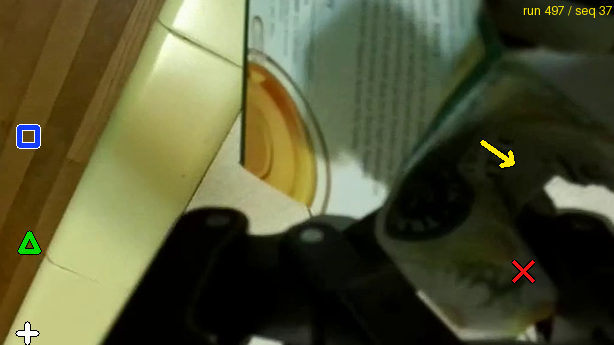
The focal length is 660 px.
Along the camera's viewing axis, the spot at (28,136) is 132.4 cm out.
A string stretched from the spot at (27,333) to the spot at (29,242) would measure 113.3 cm.
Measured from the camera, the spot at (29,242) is 144.9 cm away.
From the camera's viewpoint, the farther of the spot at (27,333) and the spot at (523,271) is the spot at (27,333).
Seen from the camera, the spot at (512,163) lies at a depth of 12.4 cm.
